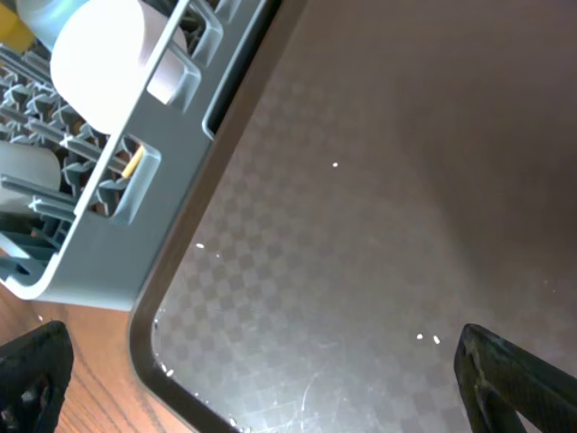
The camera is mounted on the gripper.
Point x=13, y=387 is at a depth of 71 mm.
Comparing point x=248, y=251 with point x=22, y=211, the nearer to the camera is point x=248, y=251.
In this image, the depth of point x=547, y=107 is roughly 258 mm.
From the lens, point x=53, y=111 is about 418 mm away.
As the crow flies, point x=53, y=111 to point x=22, y=211 is 131 mm.
Point x=4, y=191 appears at a camera distance of 327 mm.
